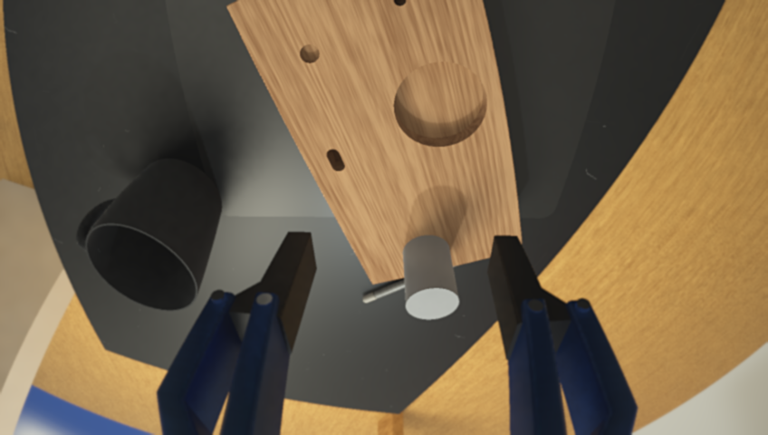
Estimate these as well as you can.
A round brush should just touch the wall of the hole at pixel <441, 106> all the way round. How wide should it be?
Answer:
4.9cm
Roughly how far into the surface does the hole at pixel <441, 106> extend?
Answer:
1.0cm
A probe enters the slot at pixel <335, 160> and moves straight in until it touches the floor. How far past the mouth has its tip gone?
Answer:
1.2cm
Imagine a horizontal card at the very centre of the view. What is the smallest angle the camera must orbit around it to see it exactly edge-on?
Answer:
49 degrees
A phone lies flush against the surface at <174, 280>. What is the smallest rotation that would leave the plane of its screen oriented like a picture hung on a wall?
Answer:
4 degrees
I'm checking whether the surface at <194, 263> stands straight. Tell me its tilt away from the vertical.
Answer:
1 degree
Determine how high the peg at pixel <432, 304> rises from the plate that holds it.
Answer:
4.4cm
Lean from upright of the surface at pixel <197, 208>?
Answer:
5 degrees
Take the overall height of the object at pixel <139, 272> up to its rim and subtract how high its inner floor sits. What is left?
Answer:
7.5cm
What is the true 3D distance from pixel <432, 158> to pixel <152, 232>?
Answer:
16.7cm
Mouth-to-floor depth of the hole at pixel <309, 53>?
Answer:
0.4cm
